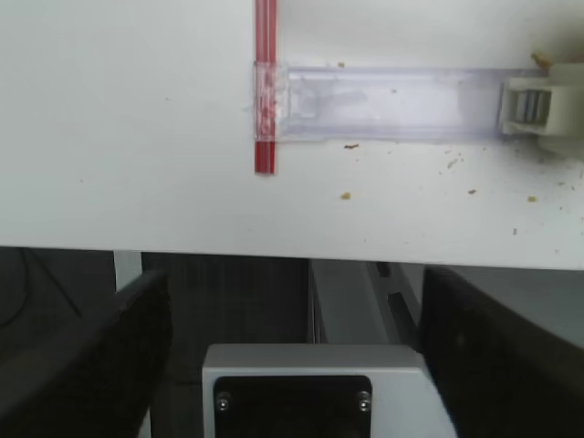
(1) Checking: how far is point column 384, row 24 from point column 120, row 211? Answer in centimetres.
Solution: 16.9 centimetres.
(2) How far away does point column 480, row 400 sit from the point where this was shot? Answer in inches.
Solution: 3.5 inches.
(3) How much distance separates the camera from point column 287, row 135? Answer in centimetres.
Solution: 23.3 centimetres.
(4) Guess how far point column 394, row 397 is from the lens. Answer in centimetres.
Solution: 23.9 centimetres.
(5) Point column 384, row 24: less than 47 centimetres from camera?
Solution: Yes.
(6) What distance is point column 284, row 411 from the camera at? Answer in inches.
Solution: 8.7 inches.
